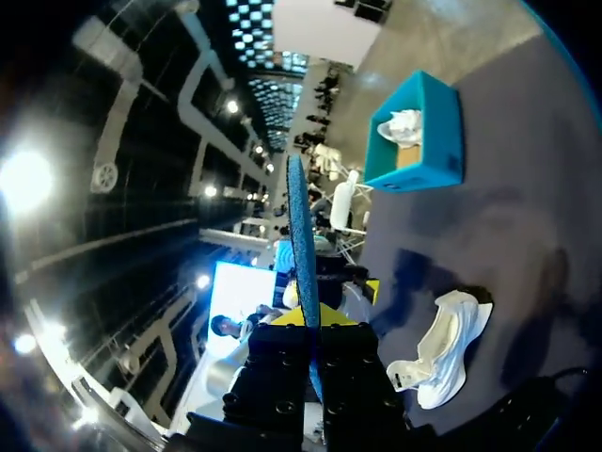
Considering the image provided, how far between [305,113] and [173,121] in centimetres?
457.9

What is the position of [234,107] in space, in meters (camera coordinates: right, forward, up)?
(-2.862, 5.696, 4.445)

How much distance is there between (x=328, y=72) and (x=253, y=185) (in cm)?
500.9

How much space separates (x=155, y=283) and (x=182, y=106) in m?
4.705

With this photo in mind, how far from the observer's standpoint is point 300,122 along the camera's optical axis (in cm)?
651.8

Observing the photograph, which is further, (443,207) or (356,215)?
(356,215)

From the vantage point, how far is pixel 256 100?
608.5 cm

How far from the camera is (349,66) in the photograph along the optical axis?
457.8 centimetres

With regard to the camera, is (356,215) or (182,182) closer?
(356,215)

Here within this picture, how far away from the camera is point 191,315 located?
5.048 metres

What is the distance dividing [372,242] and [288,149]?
6.774 m

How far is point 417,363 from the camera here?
288mm

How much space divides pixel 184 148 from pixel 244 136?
9.552 ft

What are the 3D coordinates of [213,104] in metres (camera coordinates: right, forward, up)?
(-3.141, 4.633, 3.925)

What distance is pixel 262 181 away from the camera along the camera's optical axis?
23.254ft

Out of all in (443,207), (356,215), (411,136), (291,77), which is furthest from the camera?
(291,77)

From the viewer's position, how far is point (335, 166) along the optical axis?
106.97 inches

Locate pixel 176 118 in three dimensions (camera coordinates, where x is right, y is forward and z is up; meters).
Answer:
(-3.511, 3.508, 2.885)

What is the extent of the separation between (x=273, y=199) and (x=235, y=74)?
16.353 ft

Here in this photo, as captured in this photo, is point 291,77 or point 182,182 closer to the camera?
point 182,182

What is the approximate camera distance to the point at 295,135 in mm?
6680

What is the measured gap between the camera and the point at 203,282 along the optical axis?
5.773 m

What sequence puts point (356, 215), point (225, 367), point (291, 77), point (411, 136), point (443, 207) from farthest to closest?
point (291, 77) > point (356, 215) > point (411, 136) > point (443, 207) > point (225, 367)
